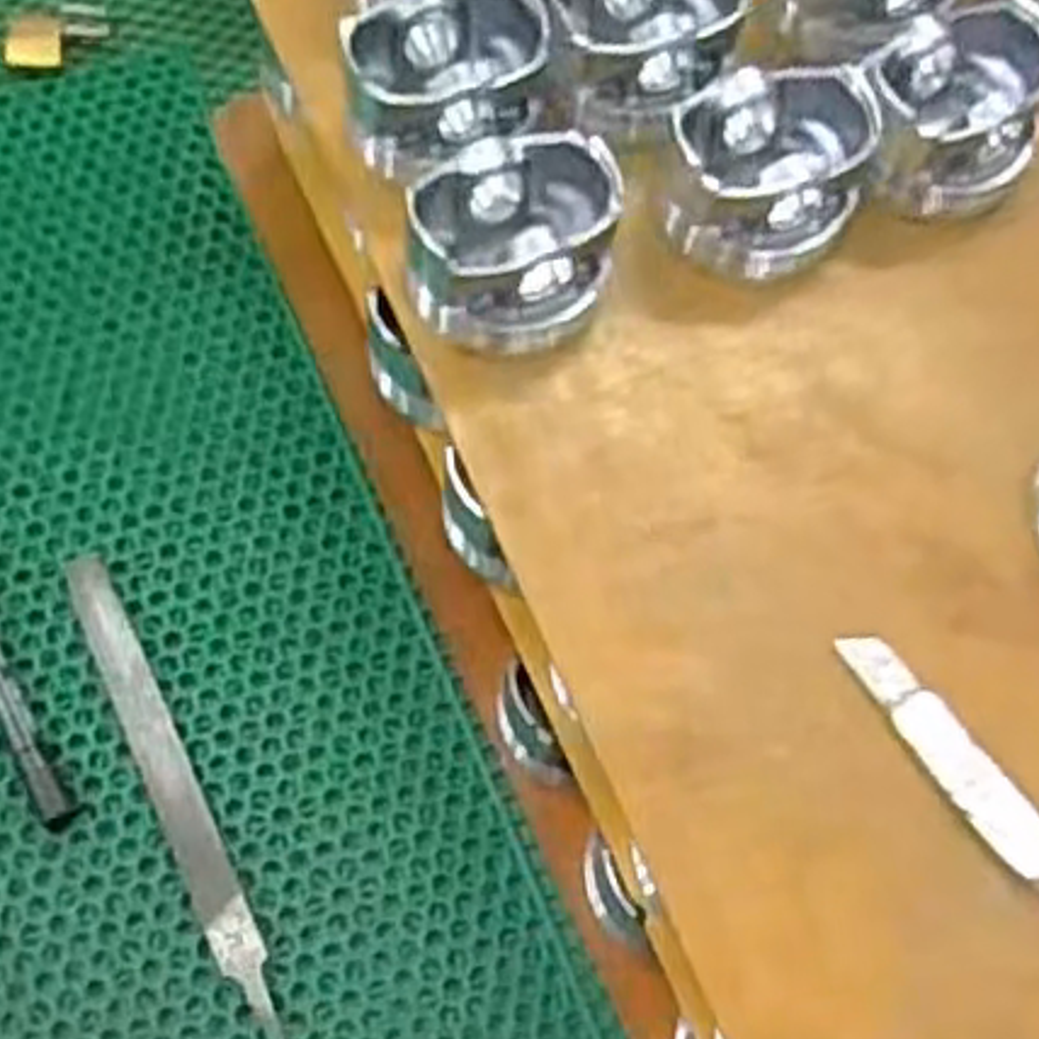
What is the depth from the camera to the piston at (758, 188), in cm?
58.2
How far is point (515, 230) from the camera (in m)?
0.539
